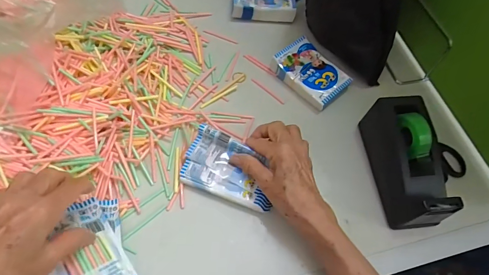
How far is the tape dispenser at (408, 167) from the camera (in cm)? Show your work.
Edge pixels: (387, 97), (430, 226)
Actual size: about 16.5 cm
Size in the image = sqrt((430 - 387)^2 + (226 - 97)^2) = 136 px
Focal length: about 310 px
Depth = focal length * actual size / size in the image = 310 * 16.5 / 136 = 37.6 cm
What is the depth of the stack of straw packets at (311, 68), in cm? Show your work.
Edge pixels: (283, 49), (336, 98)
Actual size: about 11.0 cm
Size in the image = sqrt((336 - 283)^2 + (98 - 49)^2) = 72 px
Depth = focal length * actual size / size in the image = 310 * 11.0 / 72 = 47.4 cm
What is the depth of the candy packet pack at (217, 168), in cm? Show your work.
Edge pixels: (180, 171), (272, 205)
Actual size: about 12.0 cm
Size in the image = sqrt((272 - 180)^2 + (205 - 171)^2) = 98 px
Depth = focal length * actual size / size in the image = 310 * 12.0 / 98 = 38.0 cm
